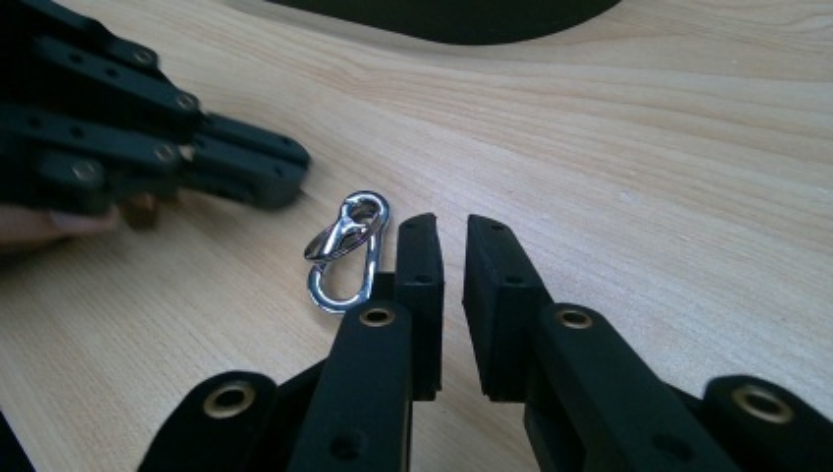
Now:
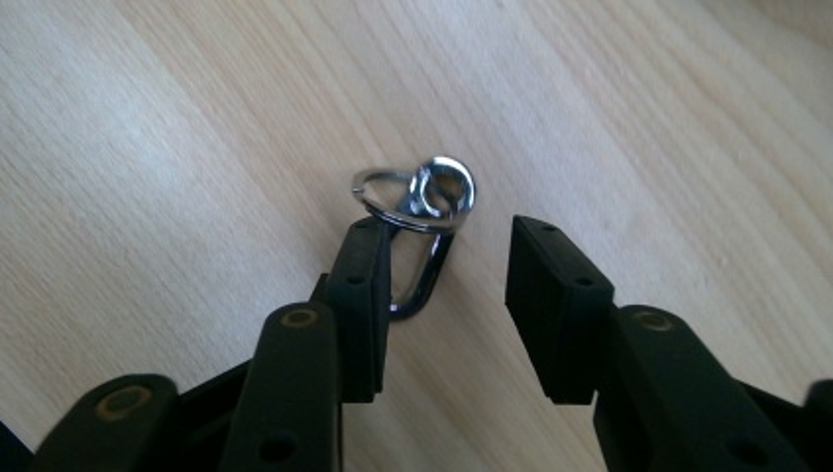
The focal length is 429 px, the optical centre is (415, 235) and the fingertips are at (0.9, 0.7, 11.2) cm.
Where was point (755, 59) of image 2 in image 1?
[566, 64]
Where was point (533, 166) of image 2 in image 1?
[432, 180]
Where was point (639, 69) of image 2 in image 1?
[485, 103]
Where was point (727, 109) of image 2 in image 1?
[564, 93]
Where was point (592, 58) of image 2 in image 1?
[449, 112]
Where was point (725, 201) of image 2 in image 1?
[603, 138]
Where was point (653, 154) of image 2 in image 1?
[521, 137]
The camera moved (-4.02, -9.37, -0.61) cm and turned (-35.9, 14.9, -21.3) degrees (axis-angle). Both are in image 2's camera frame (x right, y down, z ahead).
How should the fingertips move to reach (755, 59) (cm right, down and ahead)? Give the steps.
Same point in image 1: (566, 64)
Lens distortion: small
Corrected for the turn = (566, 64) rotated by (35.9, -14.9, 21.3) degrees = (636, -270)
Disparity in y = -270 - 59 = -329 px
Pixels from centre = -270 - 235 = -505 px
Depth = (focal length × move down - pixels from centre × move ahead) / disparity = (429 × (-9.37) - (-505) × (-0.61)) / (-329) = (-4019.73 - 308.05) / (-329) = -4327.78 / (-329) = 13.2 cm
Right of the camera ≈ 10.6 cm
Down from the camera ≈ -5.5 cm
Offset = (right, down, depth) - fingertips = (10.6, -5.5, 13.2) - (0.9, 0.7, 11.2) = (9.7, -6.2, 2.0) cm
Is that point where the fingertips would close? no
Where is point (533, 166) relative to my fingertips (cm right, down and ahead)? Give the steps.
Same point in image 1: (432, 180)
Lens distortion: small
Corrected for the turn = (432, 180) rotated by (35.9, -14.9, 21.3) degrees = (394, -176)
Disparity in y = -176 - 166 = -342 px
Pixels from centre = -176 - 235 = -411 px
Depth = (focal length × move down - pixels from centre × move ahead) / disparity = (429 × (-9.37) - (-411) × (-0.61)) / (-342) = (-4019.73 - 250.71) / (-342) = -4270.44 / (-342) = 12.5 cm
Right of the camera = (x - centre x) × depth / focal length = (533 - 415) × 12.5 / 429 = 3.4 cm
Down from the camera = (y - centre y) × depth / focal length = (166 - 235) × 12.5 / 429 = -2.0 cm
Offset = (right, down, depth) - fingertips = (3.4, -2.0, 12.5) - (0.9, 0.7, 11.2) = (2.5, -2.7, 1.3) cm
Is that point where the fingertips would close? no
